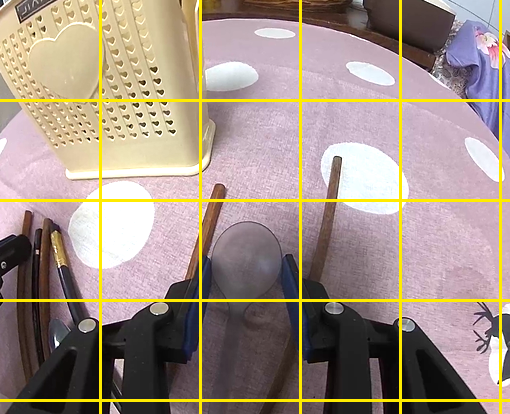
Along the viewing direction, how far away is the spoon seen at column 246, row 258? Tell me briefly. Close to 127 mm.
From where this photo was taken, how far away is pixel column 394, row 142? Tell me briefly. 189 mm or so.
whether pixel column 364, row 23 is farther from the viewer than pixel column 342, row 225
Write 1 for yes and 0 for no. 1
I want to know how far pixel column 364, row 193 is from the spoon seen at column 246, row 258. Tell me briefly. approx 92 mm
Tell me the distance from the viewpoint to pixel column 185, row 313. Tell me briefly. Looks like 74 mm.
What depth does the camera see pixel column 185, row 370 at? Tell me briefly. Approximately 99 mm.
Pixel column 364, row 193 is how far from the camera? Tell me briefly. Pixel column 364, row 193 sits about 157 mm away.
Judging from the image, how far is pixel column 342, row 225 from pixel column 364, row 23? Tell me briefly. I get 610 mm.
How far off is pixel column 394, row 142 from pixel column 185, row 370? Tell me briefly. About 229 mm apart.
